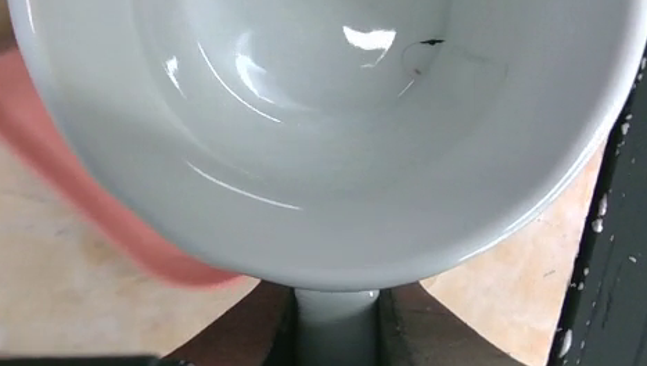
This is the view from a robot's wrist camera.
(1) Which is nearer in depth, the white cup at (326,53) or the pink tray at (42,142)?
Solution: The white cup
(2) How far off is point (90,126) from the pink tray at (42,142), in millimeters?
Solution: 162 mm
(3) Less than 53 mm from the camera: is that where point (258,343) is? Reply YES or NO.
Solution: NO
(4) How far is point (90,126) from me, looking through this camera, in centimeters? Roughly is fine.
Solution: 8 cm
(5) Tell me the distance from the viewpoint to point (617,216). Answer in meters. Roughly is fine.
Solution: 0.27 m
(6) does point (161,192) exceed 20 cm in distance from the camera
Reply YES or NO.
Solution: NO
